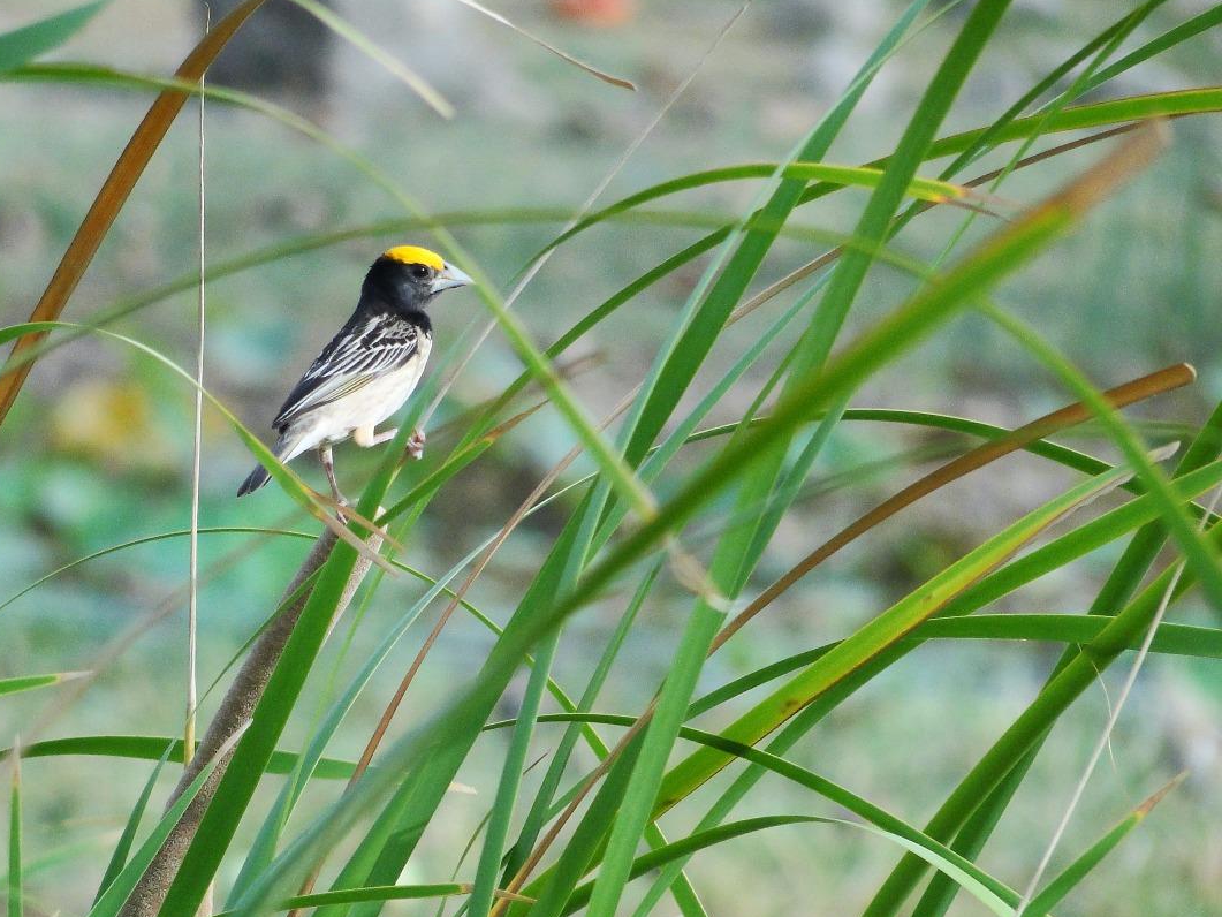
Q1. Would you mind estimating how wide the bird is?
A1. The real width of the bird is roughly 5.5 centimetres.

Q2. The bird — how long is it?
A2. The overall length of the bird works out to 13.0 centimetres.

